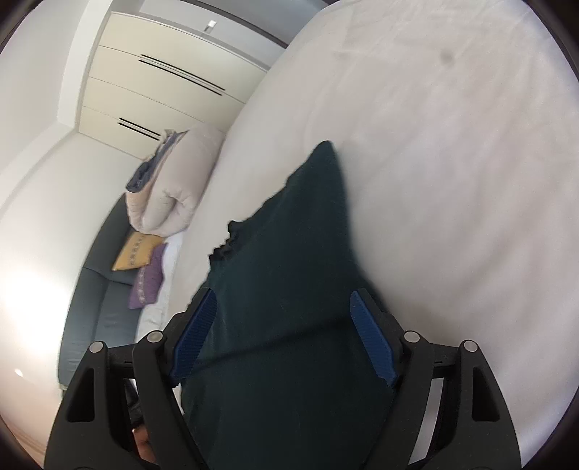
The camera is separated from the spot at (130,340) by 1.29 m.
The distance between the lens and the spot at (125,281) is 1.51 m.
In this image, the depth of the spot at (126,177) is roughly 2.24 m.
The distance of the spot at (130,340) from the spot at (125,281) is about 0.50 m.
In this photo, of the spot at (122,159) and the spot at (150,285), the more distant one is the spot at (122,159).
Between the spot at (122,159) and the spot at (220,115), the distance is 1.45 m.
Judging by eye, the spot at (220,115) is 2.24 m from the camera.
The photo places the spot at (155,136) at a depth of 2.25 m.
